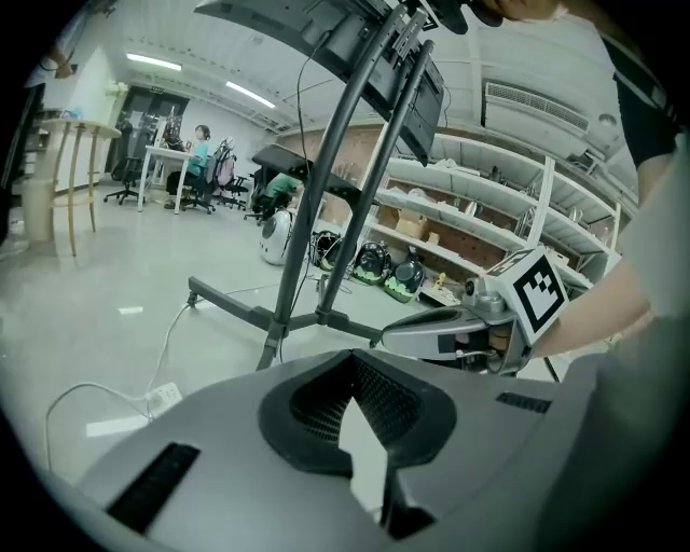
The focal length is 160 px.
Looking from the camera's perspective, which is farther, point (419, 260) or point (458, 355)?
point (419, 260)

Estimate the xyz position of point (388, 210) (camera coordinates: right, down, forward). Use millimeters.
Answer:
(645, -984, 2448)

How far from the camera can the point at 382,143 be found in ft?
1.541

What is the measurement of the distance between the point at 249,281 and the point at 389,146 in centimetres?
96.9

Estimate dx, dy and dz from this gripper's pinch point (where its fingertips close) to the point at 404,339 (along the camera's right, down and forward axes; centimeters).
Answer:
(4.8, 1.2, 4.0)

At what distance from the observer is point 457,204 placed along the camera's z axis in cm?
167.1

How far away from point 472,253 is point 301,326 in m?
2.254

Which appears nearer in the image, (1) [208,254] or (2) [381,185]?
(1) [208,254]

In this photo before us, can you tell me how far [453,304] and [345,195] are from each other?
150.9 cm

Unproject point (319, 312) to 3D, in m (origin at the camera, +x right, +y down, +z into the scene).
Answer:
(-0.114, 0.160, 0.644)

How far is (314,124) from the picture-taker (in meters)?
3.375

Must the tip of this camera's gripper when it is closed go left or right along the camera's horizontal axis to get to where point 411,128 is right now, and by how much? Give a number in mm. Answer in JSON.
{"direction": "right", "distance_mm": 277}

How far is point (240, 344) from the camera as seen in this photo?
48.8 centimetres

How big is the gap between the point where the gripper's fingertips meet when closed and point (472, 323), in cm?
10.7

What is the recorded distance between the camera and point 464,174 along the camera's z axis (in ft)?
4.294

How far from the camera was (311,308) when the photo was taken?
88.2 cm

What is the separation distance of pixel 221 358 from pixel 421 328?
1.899 ft

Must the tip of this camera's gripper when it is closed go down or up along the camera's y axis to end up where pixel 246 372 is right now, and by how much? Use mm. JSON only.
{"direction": "down", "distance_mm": 252}

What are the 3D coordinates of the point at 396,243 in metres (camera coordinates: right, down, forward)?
(0.710, -0.437, 2.320)

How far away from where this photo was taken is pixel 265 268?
3.673ft

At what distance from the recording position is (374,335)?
69.6 centimetres

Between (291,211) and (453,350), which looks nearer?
(453,350)

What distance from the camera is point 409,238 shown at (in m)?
1.672

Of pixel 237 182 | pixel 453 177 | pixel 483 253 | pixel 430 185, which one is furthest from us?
pixel 237 182

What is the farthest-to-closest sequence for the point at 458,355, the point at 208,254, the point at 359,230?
1. the point at 208,254
2. the point at 359,230
3. the point at 458,355

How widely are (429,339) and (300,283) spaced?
1.078 meters

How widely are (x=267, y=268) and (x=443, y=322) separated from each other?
120.6cm
